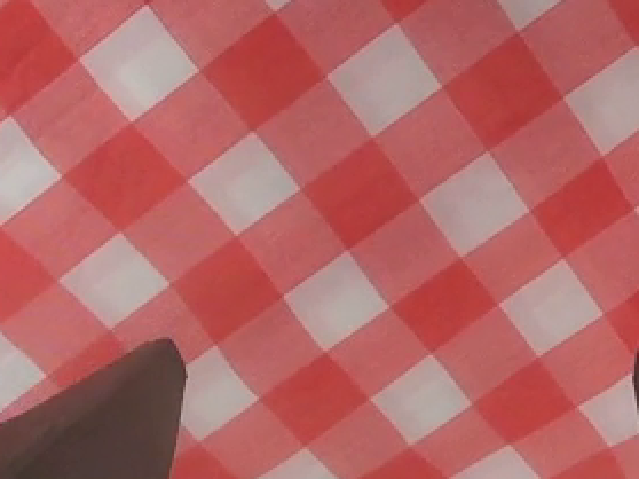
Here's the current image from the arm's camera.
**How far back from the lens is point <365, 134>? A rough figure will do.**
Point <365, 134> sits about 33cm away.

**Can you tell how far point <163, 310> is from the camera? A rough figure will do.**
It's roughly 36cm from the lens.

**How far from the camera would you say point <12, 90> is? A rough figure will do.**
The depth is 33cm.

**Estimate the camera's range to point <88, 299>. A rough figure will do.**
Roughly 36cm from the viewpoint.

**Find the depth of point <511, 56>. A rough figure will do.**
Roughly 32cm from the viewpoint.

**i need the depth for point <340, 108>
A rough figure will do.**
Roughly 33cm from the viewpoint.

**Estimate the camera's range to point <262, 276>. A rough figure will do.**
I'd estimate 35cm.

